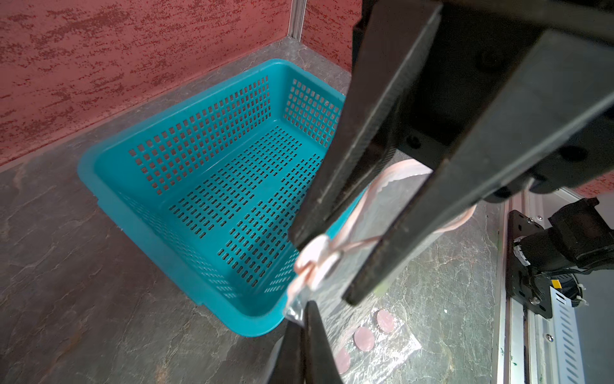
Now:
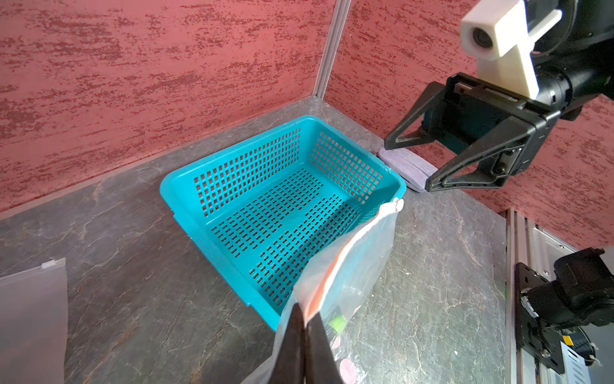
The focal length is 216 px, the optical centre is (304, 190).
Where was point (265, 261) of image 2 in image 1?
[236, 239]
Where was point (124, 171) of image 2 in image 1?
[53, 148]
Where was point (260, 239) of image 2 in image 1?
[229, 214]
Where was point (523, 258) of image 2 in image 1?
[517, 205]
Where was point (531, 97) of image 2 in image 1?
out of view
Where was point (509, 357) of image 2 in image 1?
[498, 308]
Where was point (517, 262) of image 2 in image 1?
[511, 210]
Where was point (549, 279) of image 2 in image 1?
[543, 225]
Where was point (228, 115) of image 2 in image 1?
[182, 67]
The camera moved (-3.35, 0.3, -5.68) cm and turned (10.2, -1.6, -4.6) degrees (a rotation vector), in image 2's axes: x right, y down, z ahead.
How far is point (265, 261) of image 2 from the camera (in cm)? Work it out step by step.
Same point in image 1: (236, 239)
Lens distortion: small
With the camera's turn undone = (236, 239) rotated by (-10.2, 1.6, 4.6) degrees = (233, 275)
Parallax in x = 233 − 265 = -32 px
Pixels from centre = 233 − 304 = -71 px
Depth = (focal length × move right − pixels from centre × move ahead) / parallax = (216 × (-3.35) − (-71) × (-5.68)) / (-32) = (-723.6 − 403.28) / (-32) = -1126.88 / (-32) = 35.2 cm
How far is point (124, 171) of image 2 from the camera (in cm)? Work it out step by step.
Same point in image 1: (53, 148)
Lens distortion: small
With the camera's turn undone = (53, 148) rotated by (-10.2, 1.6, 4.6) degrees = (75, 169)
Parallax in x = 75 − 124 = -49 px
Pixels from centre = 75 − 304 = -229 px
Depth = (focal length × move right − pixels from centre × move ahead) / parallax = (216 × (-3.35) − (-229) × (-5.68)) / (-49) = (-723.6 − 1300.72) / (-49) = -2024.32 / (-49) = 41.3 cm
